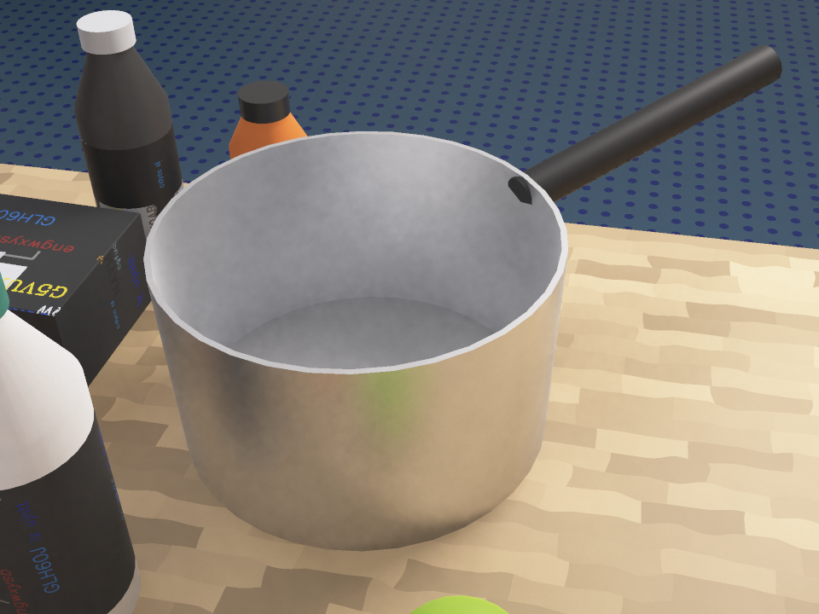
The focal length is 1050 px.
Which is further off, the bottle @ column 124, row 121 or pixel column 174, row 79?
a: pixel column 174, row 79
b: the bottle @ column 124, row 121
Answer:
a: pixel column 174, row 79
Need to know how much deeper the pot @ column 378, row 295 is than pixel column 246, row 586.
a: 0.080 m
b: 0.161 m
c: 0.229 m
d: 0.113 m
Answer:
b: 0.161 m
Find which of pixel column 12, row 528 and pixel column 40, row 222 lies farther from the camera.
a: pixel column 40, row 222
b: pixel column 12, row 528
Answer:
a: pixel column 40, row 222
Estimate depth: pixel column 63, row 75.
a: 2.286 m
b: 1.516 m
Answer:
a: 2.286 m
